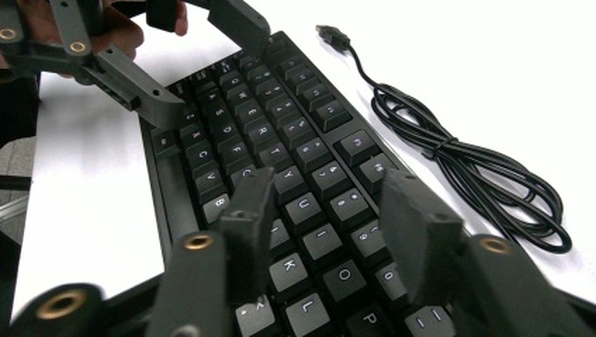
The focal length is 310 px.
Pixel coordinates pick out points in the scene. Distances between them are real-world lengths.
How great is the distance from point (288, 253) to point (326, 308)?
2.8 cm

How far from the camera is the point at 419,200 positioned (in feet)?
0.249

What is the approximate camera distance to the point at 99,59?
5.33 inches

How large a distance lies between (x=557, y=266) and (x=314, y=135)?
12.5 centimetres

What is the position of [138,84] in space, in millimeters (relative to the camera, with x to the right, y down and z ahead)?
(-70, -37, 134)

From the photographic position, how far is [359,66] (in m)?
0.213

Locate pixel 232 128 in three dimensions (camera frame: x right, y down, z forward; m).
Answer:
(-0.040, -0.025, 0.189)

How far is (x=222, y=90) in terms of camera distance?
0.214 metres

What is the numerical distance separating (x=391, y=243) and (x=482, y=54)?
190mm

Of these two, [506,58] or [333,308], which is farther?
[506,58]

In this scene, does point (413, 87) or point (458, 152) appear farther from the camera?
point (413, 87)

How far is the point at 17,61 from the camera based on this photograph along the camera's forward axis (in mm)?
130

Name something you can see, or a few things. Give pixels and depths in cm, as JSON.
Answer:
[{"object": "USB plug", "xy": [329, 31], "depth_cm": 24.8}]

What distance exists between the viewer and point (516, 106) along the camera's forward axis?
0.182 metres

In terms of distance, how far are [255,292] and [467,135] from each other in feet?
0.519

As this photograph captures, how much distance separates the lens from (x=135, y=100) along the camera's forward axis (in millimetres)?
140

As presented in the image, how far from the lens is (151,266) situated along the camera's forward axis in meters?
0.166

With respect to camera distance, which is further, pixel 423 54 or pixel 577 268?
pixel 423 54
